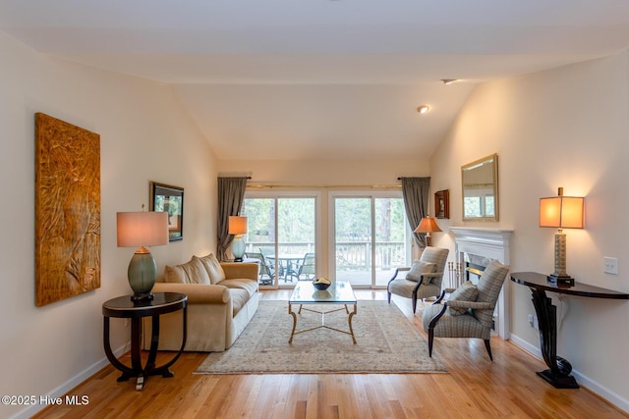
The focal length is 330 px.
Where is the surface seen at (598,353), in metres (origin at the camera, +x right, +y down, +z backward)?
(2.28, 1.16, -2.64)

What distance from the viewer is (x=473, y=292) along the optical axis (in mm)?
3277

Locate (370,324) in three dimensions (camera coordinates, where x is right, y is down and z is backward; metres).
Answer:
(0.72, 1.49, -4.24)

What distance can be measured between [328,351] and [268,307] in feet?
6.14

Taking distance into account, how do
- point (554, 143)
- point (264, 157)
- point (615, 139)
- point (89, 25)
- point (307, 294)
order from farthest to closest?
point (264, 157)
point (307, 294)
point (554, 143)
point (615, 139)
point (89, 25)

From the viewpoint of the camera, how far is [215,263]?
192 inches

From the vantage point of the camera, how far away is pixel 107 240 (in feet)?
10.4

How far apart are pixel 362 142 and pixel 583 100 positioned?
3.36 meters

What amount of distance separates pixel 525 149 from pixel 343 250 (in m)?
3.69

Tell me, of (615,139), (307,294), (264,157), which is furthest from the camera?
(264,157)

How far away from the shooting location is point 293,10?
77.2 inches

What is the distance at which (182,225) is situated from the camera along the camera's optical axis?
4746 millimetres

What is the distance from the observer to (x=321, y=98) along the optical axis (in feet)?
15.5

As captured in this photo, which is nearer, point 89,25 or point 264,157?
point 89,25

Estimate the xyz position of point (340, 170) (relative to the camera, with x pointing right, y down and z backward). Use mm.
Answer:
(507, -766, -6391)

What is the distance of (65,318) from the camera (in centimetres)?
266

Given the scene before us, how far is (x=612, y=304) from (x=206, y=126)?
5.38 metres

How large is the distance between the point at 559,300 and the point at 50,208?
4.36 m

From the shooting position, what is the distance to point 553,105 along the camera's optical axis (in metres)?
3.11

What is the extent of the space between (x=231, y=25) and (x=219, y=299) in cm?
247

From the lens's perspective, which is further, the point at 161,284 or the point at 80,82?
the point at 161,284

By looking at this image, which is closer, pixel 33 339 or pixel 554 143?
pixel 33 339

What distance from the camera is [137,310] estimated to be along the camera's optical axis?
263cm
